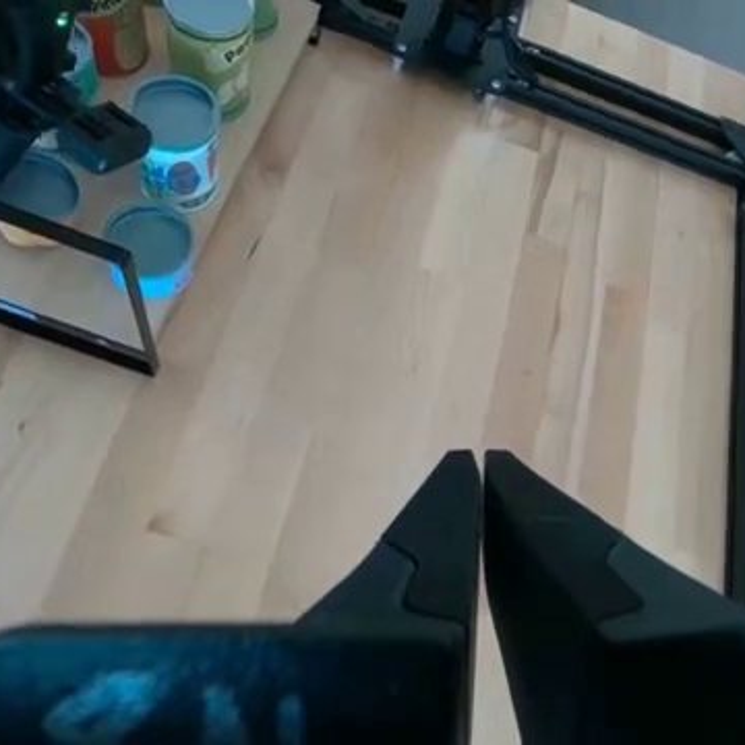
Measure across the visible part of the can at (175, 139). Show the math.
True size ≈ 9.1 cm
Endpoints: (175, 77), (175, 203)
Size in pixels = 203 - 77 = 126 px
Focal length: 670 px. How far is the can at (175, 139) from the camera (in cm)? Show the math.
Distance from the camera = focal length · true size / size in pixels = 670 · 9.1 / 126 = 48.4 cm
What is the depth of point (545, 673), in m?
0.066
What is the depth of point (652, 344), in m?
0.663
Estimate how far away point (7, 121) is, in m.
0.412
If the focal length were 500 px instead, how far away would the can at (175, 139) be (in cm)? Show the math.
Distance from the camera = focal length · true size / size in pixels = 500 · 9.1 / 126 = 36.1 cm
